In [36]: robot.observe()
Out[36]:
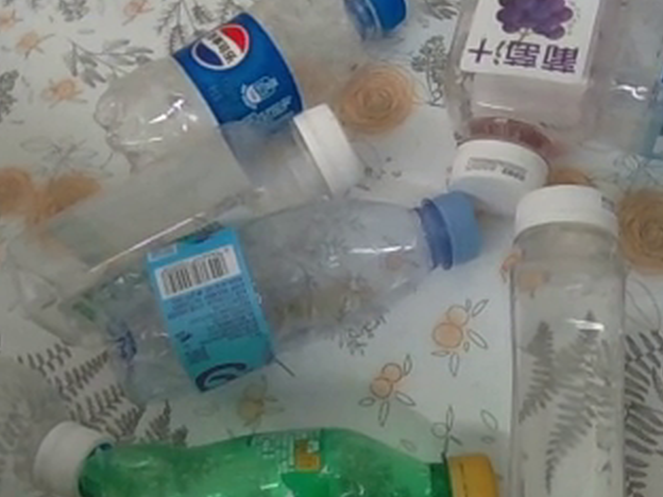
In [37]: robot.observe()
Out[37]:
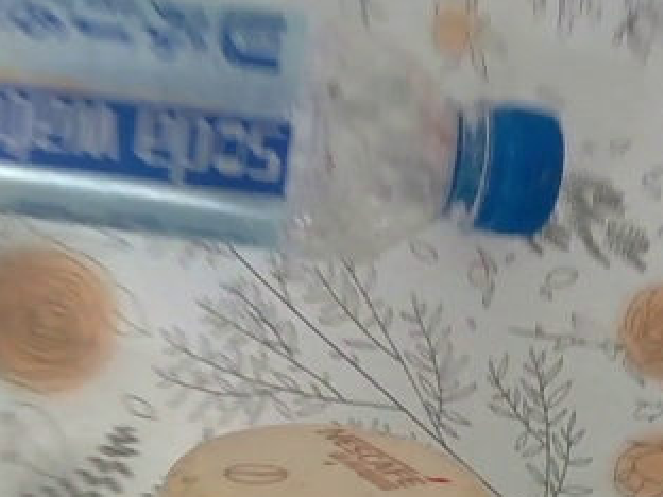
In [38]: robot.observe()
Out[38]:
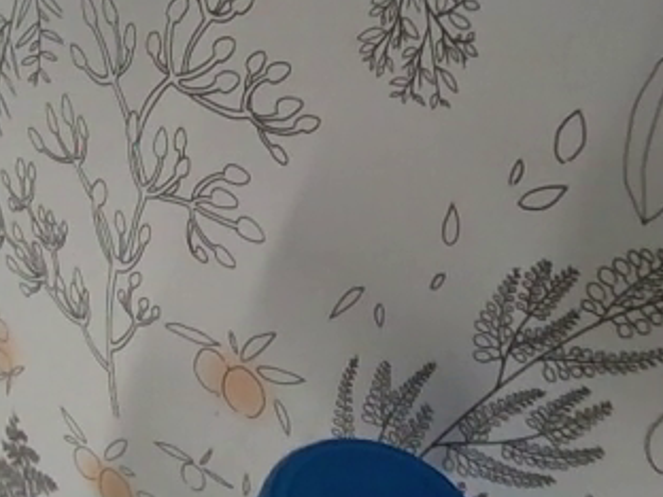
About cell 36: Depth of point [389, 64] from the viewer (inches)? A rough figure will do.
The camera is 17 inches from point [389, 64].

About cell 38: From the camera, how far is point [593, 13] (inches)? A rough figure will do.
Maybe 4 inches.

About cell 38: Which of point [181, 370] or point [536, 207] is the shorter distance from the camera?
Pretty sure it's point [536, 207].

